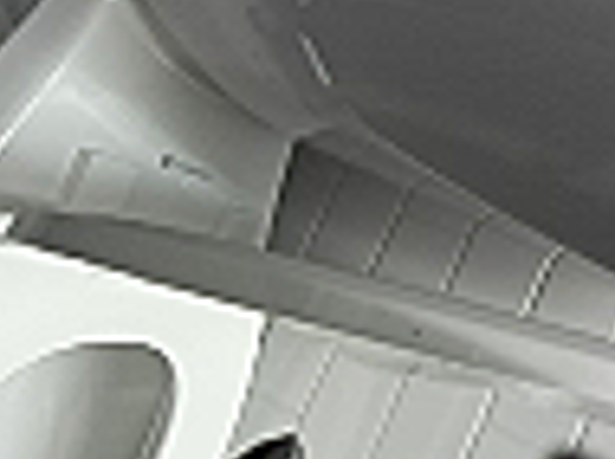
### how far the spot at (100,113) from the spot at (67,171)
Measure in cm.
4.0 centimeters

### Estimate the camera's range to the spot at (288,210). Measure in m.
0.699 meters

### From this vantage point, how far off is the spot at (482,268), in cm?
60.6 centimeters

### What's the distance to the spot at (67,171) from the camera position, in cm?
35.8 centimeters

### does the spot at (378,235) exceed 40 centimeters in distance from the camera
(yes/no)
yes

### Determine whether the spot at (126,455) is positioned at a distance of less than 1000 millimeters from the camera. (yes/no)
yes

